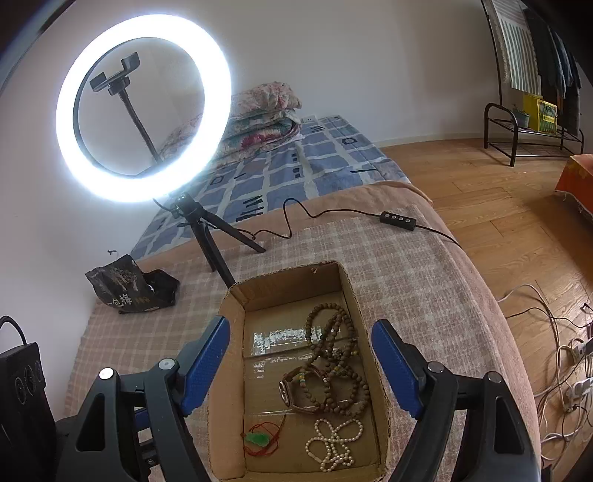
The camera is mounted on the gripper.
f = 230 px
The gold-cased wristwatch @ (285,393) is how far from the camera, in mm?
approximately 223 millimeters
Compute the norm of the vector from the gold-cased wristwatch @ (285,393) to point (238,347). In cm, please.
approximately 10.2 centimeters
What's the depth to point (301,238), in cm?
approximately 44.3 centimeters
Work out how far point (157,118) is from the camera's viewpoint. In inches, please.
approximately 38.1 inches
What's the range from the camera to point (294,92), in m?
approximately 1.188 meters
